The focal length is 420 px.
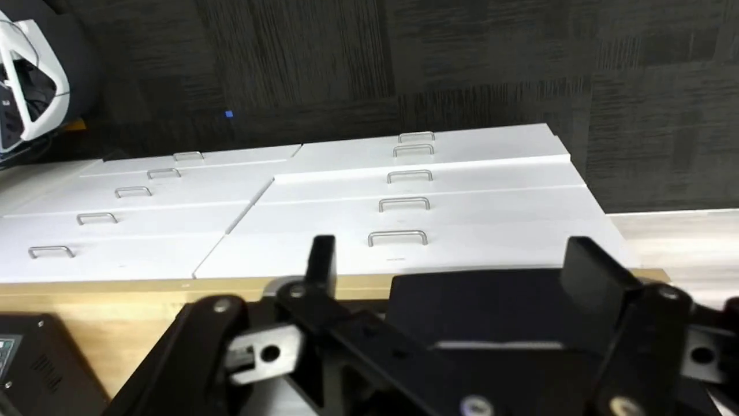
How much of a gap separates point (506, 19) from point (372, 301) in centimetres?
97.3

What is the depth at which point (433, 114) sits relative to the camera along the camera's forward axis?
4.601 feet

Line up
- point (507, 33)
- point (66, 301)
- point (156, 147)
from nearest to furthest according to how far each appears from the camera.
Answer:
point (66, 301) < point (507, 33) < point (156, 147)

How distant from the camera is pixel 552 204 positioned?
2.817ft

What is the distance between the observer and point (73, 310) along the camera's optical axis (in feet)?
2.718

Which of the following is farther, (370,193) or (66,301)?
(370,193)

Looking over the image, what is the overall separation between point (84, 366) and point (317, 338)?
103.5cm

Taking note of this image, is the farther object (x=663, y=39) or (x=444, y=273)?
(x=663, y=39)

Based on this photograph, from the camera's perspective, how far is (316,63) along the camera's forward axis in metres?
1.363

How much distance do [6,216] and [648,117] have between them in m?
1.936

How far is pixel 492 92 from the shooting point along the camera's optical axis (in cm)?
134.6

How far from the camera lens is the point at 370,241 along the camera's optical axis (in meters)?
0.814

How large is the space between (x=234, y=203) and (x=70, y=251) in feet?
1.206

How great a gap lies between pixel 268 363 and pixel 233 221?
93.2 centimetres

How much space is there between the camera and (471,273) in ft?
1.987

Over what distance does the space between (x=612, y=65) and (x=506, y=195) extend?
2.235 ft

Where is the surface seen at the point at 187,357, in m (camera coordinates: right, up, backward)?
(-0.039, -0.031, -0.089)

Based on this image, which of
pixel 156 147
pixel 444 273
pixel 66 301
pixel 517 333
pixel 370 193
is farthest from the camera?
pixel 156 147

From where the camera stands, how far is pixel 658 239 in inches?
61.01

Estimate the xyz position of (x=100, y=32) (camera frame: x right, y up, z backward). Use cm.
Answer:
(-90.1, 58.7, -140.5)

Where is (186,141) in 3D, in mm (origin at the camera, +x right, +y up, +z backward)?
(-682, 250, -1559)

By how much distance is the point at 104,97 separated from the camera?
1517 mm

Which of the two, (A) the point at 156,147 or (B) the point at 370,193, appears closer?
(B) the point at 370,193
